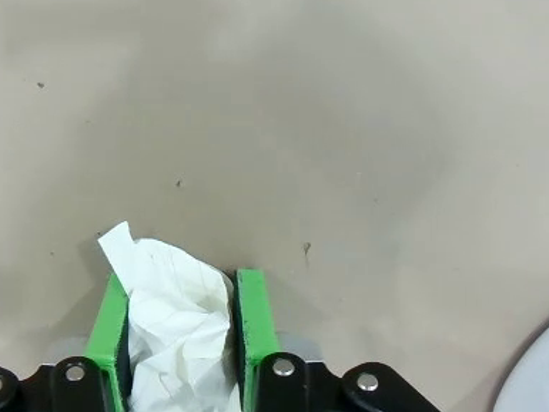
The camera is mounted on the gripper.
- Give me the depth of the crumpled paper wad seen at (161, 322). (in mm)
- Maybe 126 mm.
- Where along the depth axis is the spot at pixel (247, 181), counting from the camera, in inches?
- The spot at pixel (247, 181) sits about 5.6 in away.
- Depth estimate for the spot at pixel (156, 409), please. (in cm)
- Looks like 12.1 cm.
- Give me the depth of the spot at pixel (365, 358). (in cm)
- Close to 17.6 cm.
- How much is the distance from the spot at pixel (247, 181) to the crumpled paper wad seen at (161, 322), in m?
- My estimate is 0.044 m.
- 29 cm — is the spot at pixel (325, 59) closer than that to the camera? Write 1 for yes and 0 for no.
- 1
